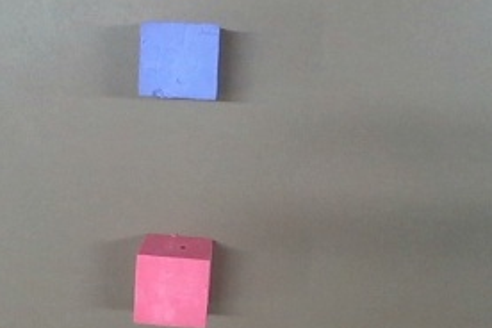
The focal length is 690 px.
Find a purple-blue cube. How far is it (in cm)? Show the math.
Location: (180, 50)
Edges: (139, 61), (218, 61)
Size in pixels = 218 - 139 = 79 px
True size ~ 6.1 cm
Depth = focal length * true size / size in pixels = 690 * 6.1 / 79 = 53.3 cm
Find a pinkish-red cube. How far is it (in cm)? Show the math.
Location: (172, 271)
Edges: (168, 324), (176, 235)
Size in pixels = sqrt((176 - 168)**2 + (324 - 235)**2) = 89 px
True size ~ 7.5 cm
Depth = focal length * true size / size in pixels = 690 * 7.5 / 89 = 58.1 cm
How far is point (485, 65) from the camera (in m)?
0.589
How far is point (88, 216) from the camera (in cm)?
61.9
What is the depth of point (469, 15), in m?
0.585
